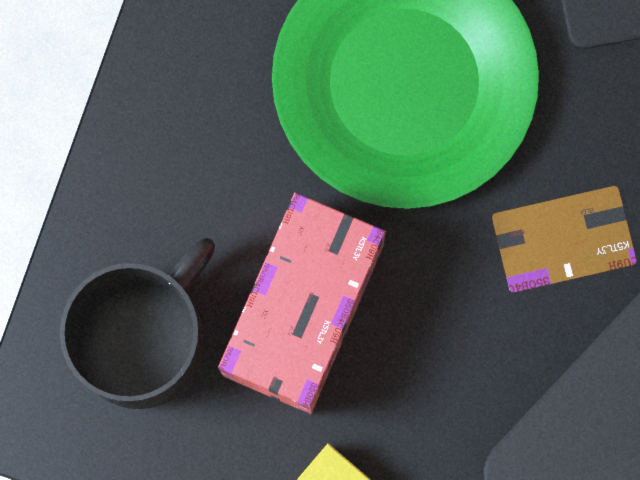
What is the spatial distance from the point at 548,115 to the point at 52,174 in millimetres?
741

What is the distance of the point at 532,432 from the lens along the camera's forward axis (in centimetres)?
149.4

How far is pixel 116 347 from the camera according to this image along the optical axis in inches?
59.39

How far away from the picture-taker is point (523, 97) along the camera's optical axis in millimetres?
1516

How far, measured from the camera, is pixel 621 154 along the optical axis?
152.8 centimetres

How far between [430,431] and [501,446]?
48 millimetres

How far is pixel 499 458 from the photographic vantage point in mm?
1492

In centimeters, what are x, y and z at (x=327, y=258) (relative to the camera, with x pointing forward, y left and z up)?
(144.3, -0.5, -1.2)

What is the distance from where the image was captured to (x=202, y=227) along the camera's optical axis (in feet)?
4.997

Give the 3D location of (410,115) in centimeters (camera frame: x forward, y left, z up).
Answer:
(152.9, -6.0, 8.3)

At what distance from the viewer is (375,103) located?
153.0 cm

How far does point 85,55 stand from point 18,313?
69.1cm

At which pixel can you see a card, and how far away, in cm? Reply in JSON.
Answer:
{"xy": [564, 239], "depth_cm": 152.0}

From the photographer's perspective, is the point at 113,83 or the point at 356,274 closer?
the point at 356,274

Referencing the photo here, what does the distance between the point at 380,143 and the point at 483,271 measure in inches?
4.28

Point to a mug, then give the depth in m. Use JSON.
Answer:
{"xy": [136, 331], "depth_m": 1.510}

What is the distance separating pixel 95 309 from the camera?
1.512m
